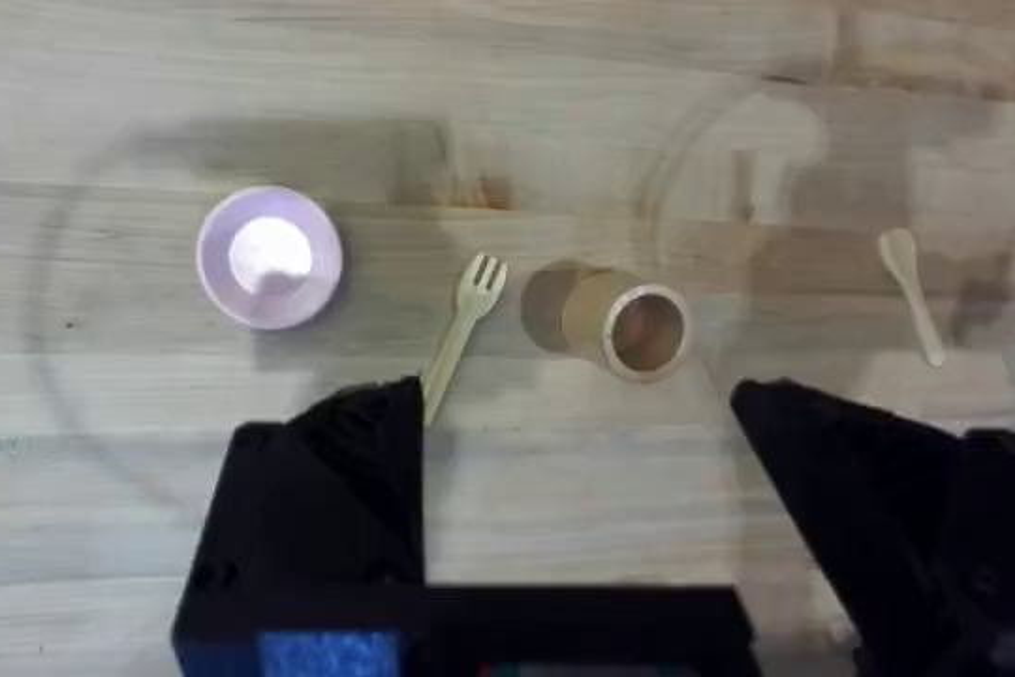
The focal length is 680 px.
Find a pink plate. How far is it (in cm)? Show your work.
Position in the image: (269, 247)
Opposite edges: (196, 257), (341, 257)
Apparent span = 341 − 196 = 145 px
Physical span ≈ 7.9 cm
Distance from the camera = focal length × physical span ÷ apparent span = 680 × 7.9 ÷ 145 = 37.0 cm
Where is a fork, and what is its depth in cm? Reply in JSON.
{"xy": [482, 281], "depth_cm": 42.0}
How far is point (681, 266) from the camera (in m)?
0.445
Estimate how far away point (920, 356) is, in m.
0.496
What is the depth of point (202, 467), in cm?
40.6
